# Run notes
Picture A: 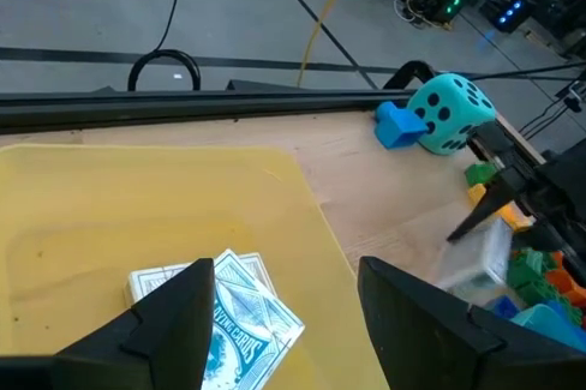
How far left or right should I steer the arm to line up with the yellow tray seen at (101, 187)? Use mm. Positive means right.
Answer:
-98
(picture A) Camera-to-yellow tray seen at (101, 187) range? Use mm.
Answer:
233
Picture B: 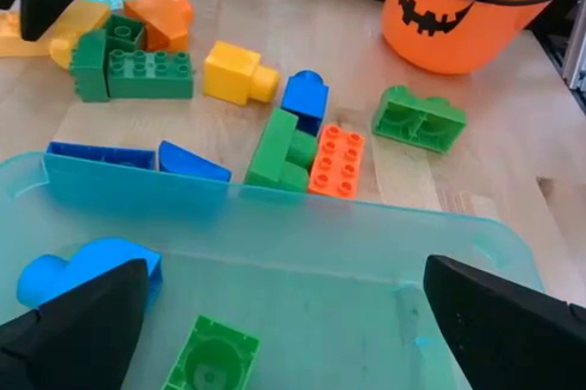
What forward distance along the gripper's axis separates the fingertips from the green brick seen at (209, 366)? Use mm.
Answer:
45
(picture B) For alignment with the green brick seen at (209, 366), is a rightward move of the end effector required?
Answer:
no
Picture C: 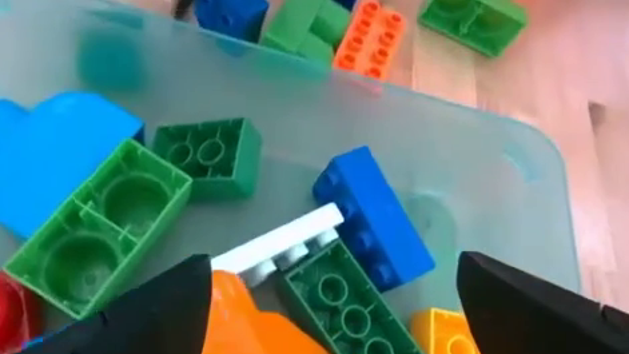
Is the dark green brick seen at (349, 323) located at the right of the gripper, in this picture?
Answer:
yes
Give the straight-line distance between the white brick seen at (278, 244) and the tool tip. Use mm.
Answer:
70
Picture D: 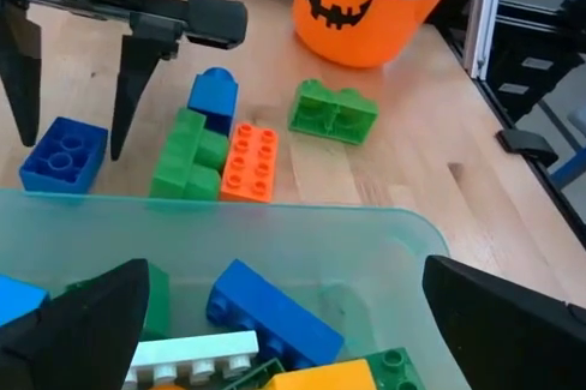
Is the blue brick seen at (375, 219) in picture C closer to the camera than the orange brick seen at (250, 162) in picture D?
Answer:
yes
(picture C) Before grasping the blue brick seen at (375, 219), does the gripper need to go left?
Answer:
no
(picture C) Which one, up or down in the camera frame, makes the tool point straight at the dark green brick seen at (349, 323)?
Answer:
down
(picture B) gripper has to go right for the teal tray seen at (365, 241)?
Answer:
yes
